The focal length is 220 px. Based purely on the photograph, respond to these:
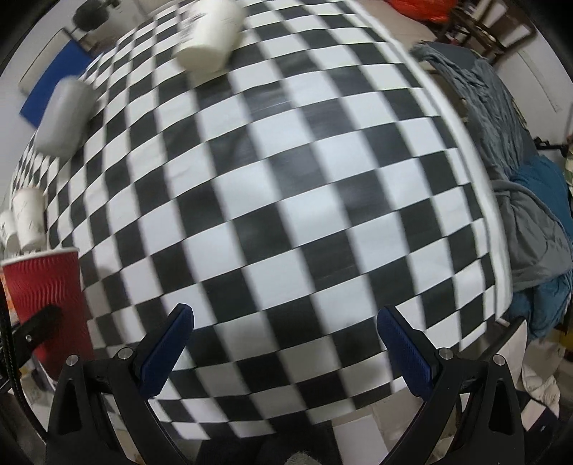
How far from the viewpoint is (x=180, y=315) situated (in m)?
0.103

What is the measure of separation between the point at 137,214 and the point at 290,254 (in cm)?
14.8

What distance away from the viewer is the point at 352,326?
166 mm

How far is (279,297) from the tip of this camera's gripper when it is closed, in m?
0.040

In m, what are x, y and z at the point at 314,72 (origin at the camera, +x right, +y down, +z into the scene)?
(0.028, -0.167, 0.167)

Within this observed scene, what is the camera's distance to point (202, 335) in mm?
172

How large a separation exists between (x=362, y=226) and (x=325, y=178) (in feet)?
0.156

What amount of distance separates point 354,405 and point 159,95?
0.384 metres

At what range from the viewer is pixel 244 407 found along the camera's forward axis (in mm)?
170

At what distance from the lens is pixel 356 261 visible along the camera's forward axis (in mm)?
166

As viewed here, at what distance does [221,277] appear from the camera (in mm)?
171

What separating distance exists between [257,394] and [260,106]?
263mm

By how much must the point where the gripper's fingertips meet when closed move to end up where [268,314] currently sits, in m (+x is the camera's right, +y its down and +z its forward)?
(-0.015, 0.021, 0.040)

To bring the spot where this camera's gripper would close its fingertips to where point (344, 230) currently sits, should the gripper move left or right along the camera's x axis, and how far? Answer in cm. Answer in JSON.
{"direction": "right", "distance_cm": 4.4}

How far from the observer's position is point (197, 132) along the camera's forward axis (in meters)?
0.171

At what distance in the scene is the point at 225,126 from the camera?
0.559 feet

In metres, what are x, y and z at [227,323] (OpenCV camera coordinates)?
(-0.049, 0.067, 0.171)

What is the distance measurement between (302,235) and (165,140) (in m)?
0.159

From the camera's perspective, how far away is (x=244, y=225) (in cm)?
17.0

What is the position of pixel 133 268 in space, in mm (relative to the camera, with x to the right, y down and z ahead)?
(-147, 25, 175)

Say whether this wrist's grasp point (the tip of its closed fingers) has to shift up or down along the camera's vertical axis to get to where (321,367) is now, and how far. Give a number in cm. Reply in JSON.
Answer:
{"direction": "down", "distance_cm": 7.1}

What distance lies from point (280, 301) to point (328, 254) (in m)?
0.053
